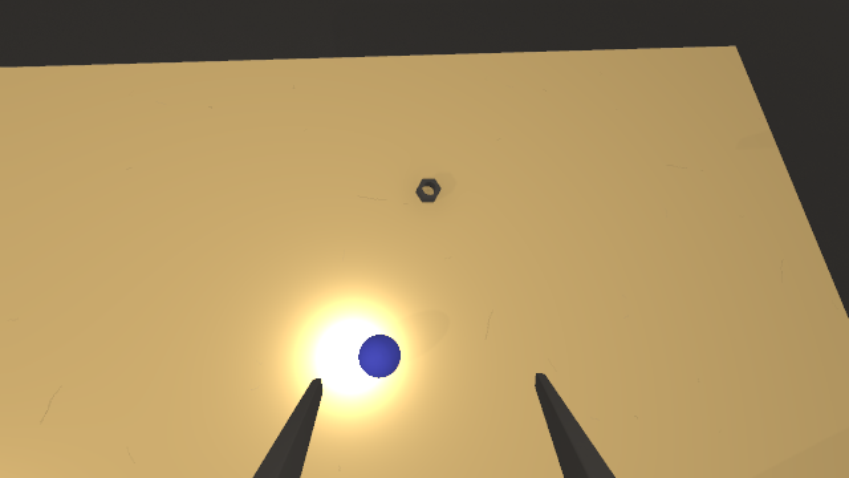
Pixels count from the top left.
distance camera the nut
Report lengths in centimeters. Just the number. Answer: 31.6
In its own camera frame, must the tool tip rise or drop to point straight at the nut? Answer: up
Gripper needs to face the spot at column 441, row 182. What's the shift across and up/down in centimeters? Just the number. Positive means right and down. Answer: [1.3, -1.2]
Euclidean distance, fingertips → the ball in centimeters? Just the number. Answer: 13.8
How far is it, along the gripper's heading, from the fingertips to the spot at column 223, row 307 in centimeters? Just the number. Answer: 13.9
